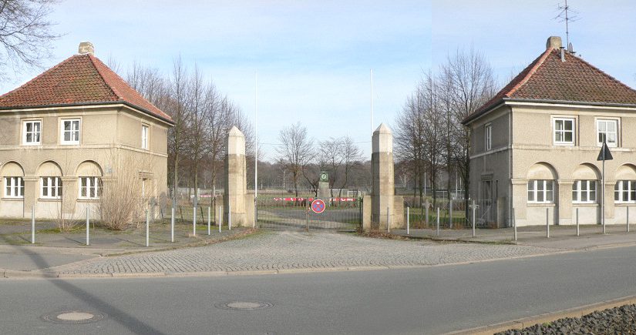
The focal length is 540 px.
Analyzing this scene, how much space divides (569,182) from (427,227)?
7073mm

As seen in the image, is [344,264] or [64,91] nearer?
[344,264]

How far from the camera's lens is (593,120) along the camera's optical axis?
1012 inches

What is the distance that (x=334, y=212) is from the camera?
3042 cm

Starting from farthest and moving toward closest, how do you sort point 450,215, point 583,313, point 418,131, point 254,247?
point 418,131
point 450,215
point 254,247
point 583,313

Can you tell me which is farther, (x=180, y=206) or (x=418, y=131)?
(x=418, y=131)

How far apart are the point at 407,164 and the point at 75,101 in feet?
91.4

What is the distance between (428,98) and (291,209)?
19.4m

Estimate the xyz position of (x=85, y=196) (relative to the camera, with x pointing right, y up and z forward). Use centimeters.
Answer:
(-1168, -147, 2733)

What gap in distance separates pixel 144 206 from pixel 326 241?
7451mm

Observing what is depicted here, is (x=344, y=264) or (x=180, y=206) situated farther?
(x=180, y=206)

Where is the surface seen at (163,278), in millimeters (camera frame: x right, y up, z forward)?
(-3127, -2240, 10992)

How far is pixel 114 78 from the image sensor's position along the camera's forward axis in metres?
30.3

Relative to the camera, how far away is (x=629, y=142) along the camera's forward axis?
26.0 meters

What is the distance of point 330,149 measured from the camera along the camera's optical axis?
6988 cm

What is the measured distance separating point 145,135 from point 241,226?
955 centimetres

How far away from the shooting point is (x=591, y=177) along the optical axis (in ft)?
84.6

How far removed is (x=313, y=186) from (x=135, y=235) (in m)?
42.4

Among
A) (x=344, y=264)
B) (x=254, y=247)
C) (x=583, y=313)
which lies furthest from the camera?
(x=254, y=247)

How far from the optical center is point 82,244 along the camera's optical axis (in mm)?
16250

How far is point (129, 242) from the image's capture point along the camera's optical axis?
56.6 ft

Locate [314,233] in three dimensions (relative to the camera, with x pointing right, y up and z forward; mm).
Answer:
(-130, -2803, 23031)

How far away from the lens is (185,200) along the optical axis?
147ft
